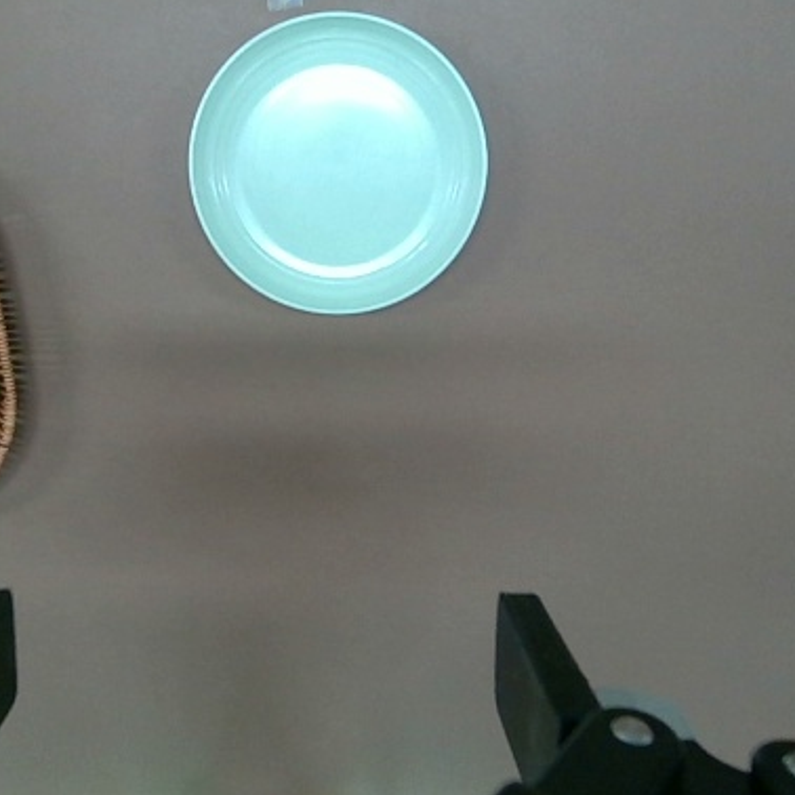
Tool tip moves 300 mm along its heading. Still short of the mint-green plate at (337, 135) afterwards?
yes

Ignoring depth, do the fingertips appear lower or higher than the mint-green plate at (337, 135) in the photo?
lower

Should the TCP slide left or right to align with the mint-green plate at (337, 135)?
right

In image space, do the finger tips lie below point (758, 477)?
yes

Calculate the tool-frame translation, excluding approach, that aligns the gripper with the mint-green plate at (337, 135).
29 mm right, then 140 mm up

